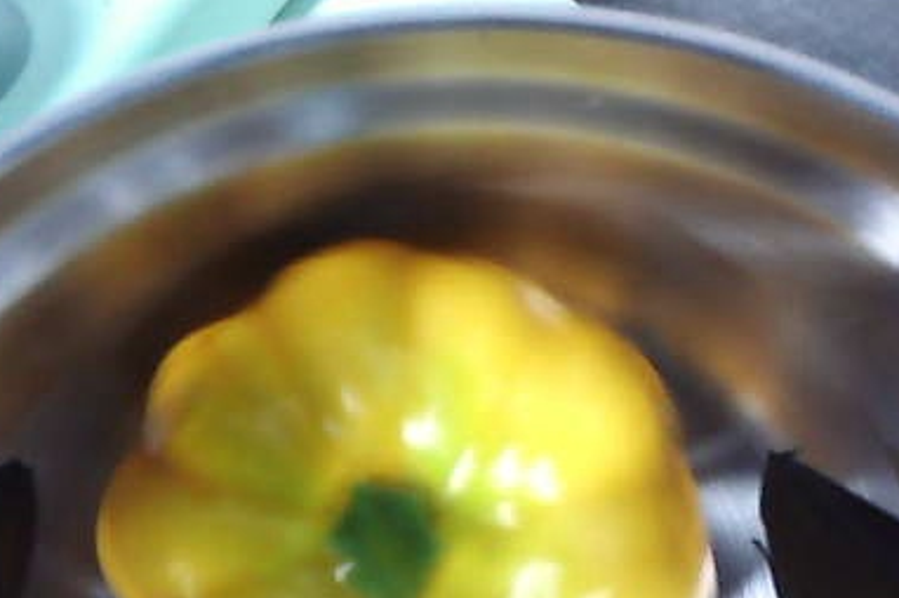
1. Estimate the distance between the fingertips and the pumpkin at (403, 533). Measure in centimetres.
Around 0.6 centimetres to the pumpkin at (403, 533).
